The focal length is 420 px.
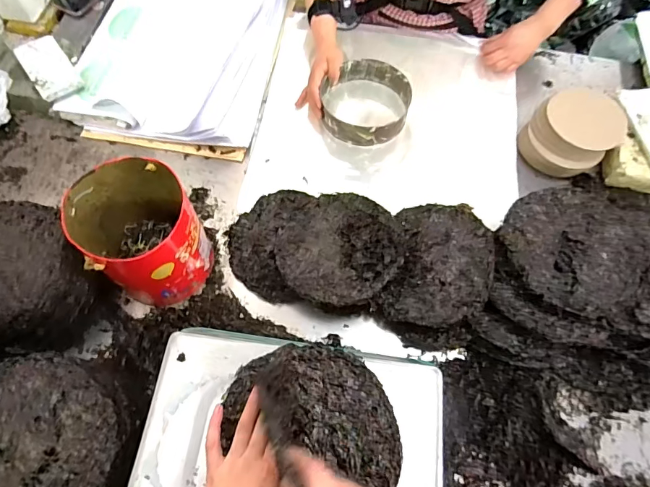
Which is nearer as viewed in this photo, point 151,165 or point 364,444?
point 364,444

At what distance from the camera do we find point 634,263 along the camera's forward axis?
60.7 centimetres

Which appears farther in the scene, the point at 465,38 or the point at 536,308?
the point at 465,38

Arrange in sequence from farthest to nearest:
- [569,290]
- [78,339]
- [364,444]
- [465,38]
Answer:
[465,38] > [78,339] > [569,290] > [364,444]

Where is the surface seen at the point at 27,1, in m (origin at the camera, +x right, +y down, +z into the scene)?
(-0.636, -0.518, 0.902)

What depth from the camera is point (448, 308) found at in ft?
2.066

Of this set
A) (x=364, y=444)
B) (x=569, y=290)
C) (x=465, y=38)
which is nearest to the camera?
(x=364, y=444)

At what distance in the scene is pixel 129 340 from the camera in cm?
64.6

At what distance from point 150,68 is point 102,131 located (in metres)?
0.163

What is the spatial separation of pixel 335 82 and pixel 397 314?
495mm

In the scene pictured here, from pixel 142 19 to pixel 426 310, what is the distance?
0.865 meters

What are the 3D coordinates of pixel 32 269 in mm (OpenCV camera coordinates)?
(-402, 35, 568)

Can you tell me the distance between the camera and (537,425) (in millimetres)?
607

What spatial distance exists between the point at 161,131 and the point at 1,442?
579 mm

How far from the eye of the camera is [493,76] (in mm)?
940

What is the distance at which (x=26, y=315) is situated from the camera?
555 millimetres

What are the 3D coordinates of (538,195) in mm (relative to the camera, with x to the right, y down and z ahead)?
(333, -75, 674)

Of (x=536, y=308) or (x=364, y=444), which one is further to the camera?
(x=536, y=308)

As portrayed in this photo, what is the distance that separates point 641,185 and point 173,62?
932mm

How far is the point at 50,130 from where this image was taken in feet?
2.772

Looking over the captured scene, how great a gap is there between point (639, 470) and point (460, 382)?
0.896 feet

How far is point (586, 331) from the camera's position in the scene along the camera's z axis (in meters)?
0.592

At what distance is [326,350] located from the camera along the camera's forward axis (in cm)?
48.5
